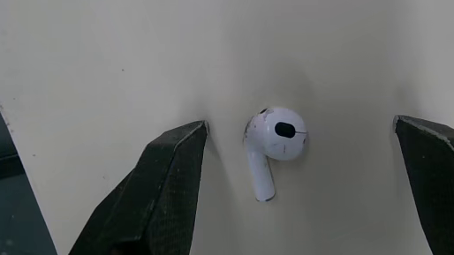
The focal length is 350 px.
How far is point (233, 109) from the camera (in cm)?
10.3
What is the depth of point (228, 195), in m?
0.109
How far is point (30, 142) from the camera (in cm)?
10.4
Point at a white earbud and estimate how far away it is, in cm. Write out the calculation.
Position in the image: (275, 133)
Edges: (248, 158), (303, 147)
Apparent size = √((303 − 248)² + (158 − 147)²) = 56 px
Actual size ≈ 1.7 cm
Depth = focal length × actual size ÷ apparent size = 350 × 1.7 ÷ 56 = 10.6 cm
